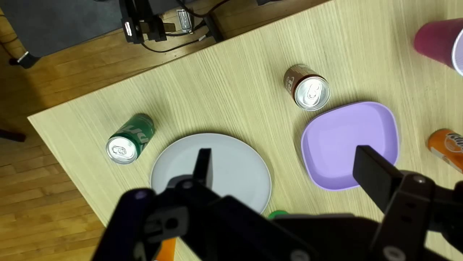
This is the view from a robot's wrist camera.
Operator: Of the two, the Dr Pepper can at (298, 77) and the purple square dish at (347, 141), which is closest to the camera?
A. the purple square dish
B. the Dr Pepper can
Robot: B
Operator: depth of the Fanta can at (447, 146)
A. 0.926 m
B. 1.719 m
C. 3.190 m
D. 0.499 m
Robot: D
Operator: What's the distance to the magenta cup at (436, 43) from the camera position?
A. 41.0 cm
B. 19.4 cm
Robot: A
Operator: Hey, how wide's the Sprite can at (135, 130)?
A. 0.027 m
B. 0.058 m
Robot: B
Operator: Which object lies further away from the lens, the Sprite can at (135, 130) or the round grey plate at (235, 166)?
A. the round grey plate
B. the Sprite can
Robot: A
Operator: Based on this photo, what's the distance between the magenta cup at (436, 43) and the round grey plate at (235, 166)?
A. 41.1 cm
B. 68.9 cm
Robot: A
